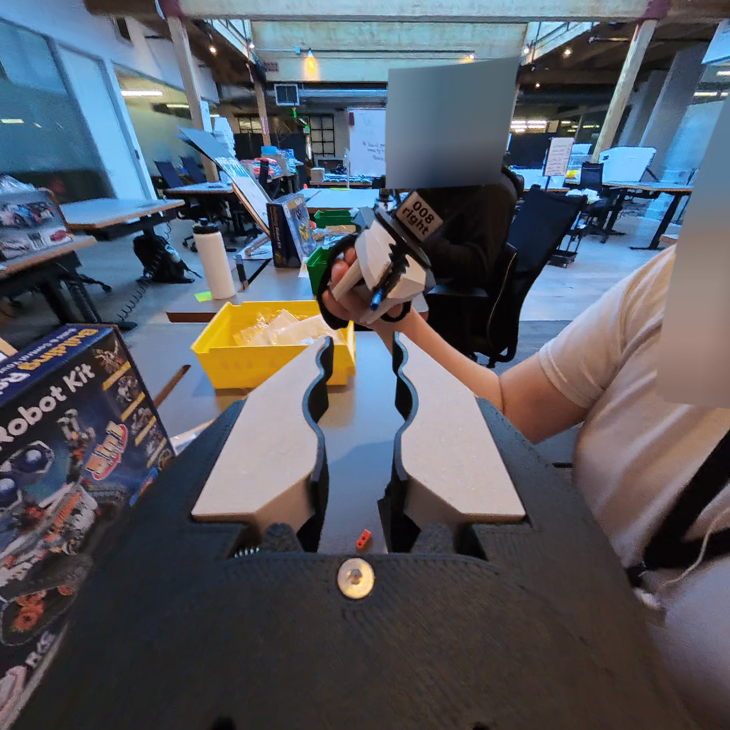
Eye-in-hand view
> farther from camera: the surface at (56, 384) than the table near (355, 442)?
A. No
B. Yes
A. No
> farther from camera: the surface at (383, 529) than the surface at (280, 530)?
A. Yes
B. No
A. Yes
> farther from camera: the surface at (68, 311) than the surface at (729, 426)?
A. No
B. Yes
B. Yes
